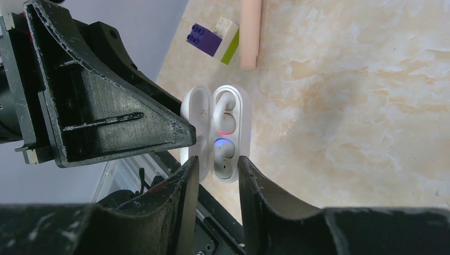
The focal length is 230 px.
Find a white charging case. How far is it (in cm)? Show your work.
Location: (199, 103)
Edge pixels: (215, 177), (216, 89)
Apparent size = sqrt((216 - 215)^2 + (177 - 89)^2) = 88 px
Real size ≈ 5.9 cm
Depth = focal length * real size / apparent size = 230 * 5.9 / 88 = 15.4 cm
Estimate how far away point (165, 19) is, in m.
0.54
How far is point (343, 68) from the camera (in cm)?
28.8
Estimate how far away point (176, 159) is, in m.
0.46
